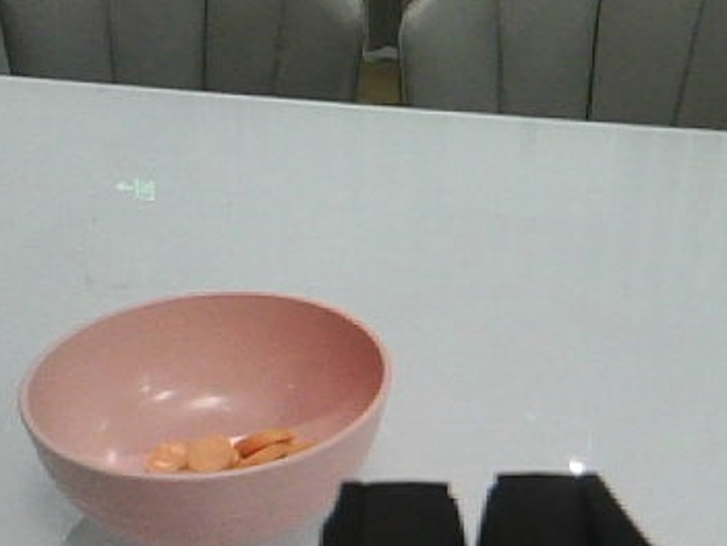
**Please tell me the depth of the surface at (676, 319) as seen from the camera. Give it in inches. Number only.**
21.8

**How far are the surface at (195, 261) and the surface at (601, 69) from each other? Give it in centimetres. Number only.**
84.0

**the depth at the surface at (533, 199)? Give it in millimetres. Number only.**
719

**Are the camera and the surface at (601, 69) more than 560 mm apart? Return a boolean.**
True

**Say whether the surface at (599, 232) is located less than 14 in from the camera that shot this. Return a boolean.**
False

